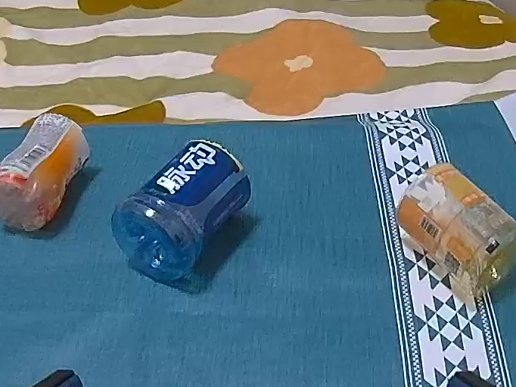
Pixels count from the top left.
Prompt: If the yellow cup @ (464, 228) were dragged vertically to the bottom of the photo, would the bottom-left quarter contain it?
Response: no

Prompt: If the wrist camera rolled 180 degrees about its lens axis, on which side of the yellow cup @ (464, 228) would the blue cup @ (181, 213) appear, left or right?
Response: right

